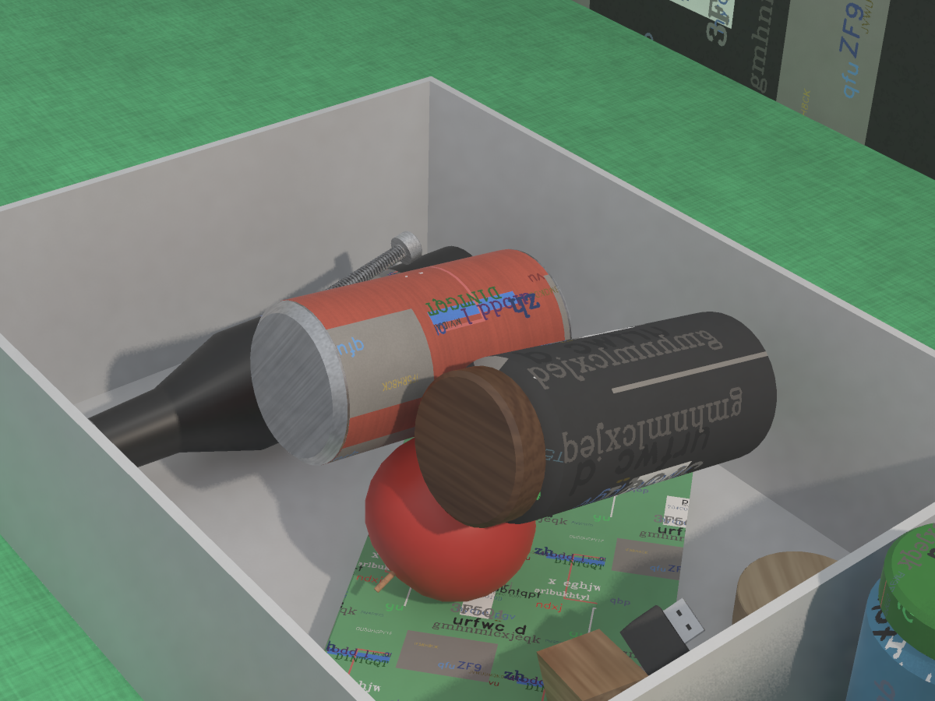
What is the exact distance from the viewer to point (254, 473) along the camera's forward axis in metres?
0.771

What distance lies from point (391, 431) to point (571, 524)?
4.82 inches

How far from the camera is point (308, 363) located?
0.617 meters

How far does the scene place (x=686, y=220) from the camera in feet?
2.451

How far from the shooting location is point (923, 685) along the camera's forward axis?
49.7 centimetres

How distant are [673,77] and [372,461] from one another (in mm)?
506

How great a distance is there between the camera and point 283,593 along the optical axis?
702mm

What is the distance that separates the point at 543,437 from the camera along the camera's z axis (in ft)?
1.910

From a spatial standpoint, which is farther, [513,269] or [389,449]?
[389,449]

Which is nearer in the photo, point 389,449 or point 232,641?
point 232,641

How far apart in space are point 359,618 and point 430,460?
0.093 m

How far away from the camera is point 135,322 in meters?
0.816

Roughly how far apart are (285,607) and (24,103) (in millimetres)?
550

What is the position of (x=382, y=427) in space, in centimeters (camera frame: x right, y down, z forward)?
(-3.3, 3.0, 62.7)

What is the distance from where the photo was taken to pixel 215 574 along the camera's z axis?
1.792ft

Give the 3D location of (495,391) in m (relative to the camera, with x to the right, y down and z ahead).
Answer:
(0.010, 0.015, 0.581)

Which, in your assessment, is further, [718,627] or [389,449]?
[389,449]
